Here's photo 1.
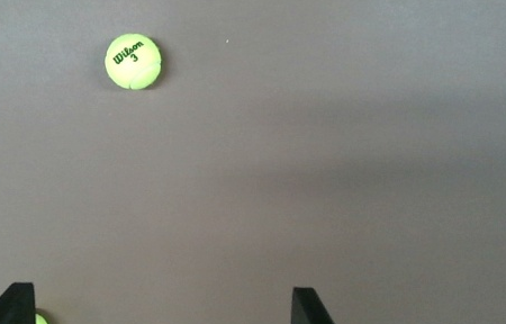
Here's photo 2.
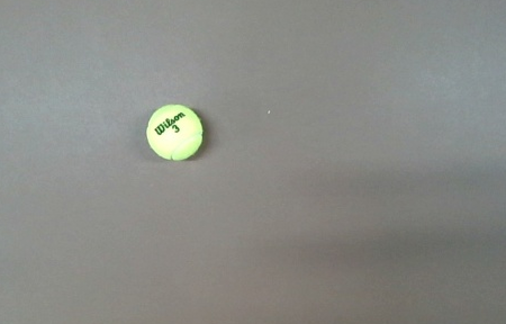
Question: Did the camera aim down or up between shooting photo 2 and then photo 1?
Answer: Down

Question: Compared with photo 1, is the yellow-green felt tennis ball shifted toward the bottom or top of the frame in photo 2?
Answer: Bottom

